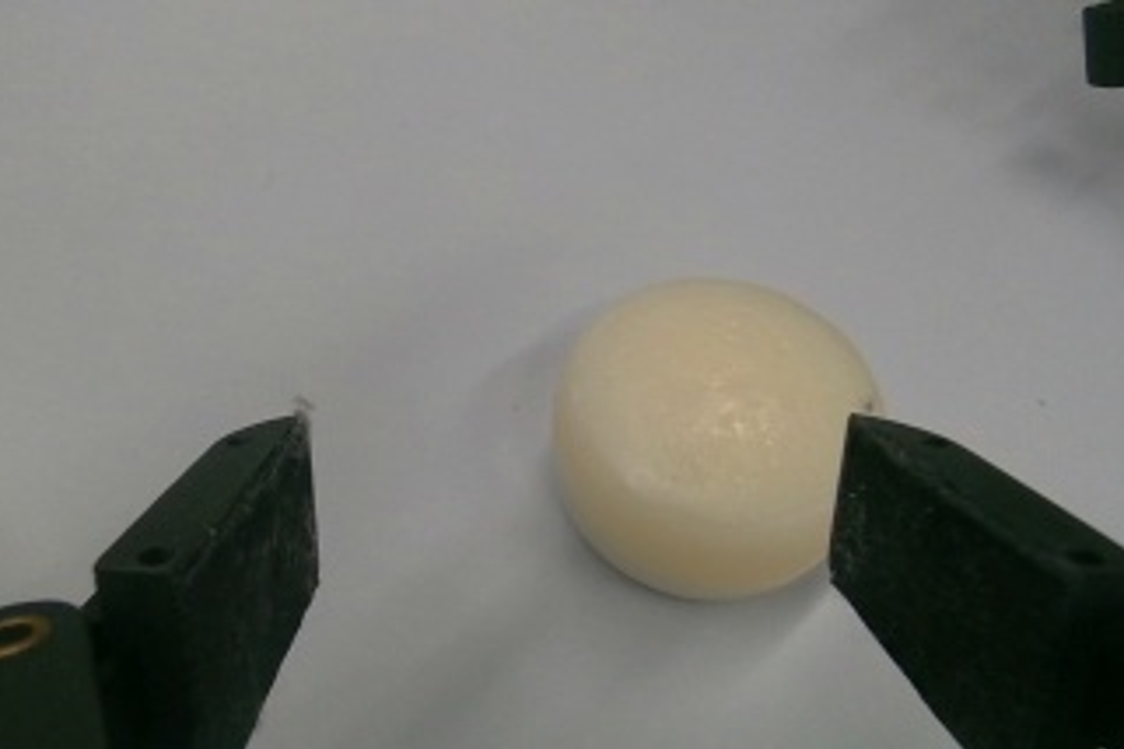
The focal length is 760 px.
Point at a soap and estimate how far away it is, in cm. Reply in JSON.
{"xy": [716, 432], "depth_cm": 14.5}
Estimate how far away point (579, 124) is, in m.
0.252
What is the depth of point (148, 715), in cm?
6.8
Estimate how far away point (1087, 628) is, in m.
0.065
